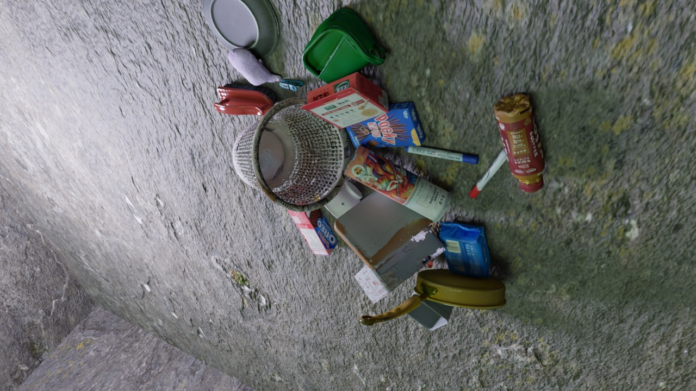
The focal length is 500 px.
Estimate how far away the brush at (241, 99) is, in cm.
108.9
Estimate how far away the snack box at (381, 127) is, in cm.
97.5
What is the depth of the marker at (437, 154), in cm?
96.0
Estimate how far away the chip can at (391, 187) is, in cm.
101.4
